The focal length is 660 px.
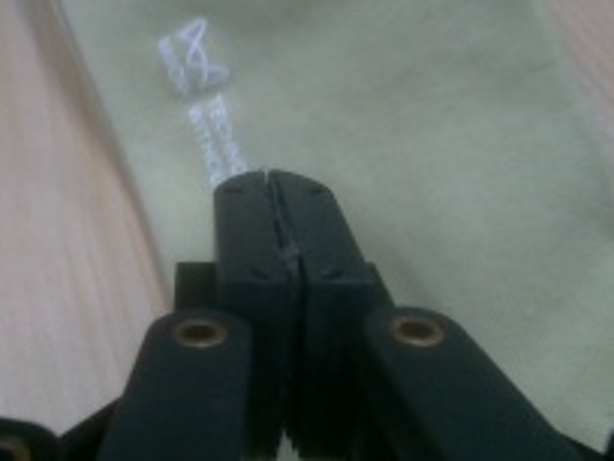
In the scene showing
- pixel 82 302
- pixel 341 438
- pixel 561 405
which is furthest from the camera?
pixel 82 302

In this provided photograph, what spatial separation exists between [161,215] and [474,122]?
0.182 ft

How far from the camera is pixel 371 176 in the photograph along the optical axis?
107 mm

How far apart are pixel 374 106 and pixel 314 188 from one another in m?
0.031

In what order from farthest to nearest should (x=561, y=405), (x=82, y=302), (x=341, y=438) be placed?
(x=82, y=302) > (x=561, y=405) > (x=341, y=438)

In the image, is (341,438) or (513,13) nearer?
(341,438)

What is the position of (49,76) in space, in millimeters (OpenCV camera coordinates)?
(-58, -35, 140)

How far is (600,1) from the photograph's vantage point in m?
0.149

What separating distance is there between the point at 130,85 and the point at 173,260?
0.042m

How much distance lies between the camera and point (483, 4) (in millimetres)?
130

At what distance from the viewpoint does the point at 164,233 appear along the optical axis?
117mm

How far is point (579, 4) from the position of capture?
0.149 metres

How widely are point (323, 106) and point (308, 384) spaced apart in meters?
0.058

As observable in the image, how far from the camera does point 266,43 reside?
13.3 centimetres

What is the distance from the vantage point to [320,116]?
11.6cm

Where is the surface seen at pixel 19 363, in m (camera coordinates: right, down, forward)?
(-0.052, 0.024, 0.114)

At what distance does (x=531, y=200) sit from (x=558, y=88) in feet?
0.103

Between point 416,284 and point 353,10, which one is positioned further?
point 353,10

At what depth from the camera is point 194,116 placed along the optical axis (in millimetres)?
122

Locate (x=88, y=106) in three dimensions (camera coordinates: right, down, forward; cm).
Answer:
(-4.8, -2.7, 13.7)

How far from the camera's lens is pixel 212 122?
12.0 centimetres

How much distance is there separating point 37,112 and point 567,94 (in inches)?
4.24

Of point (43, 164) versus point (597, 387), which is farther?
point (43, 164)
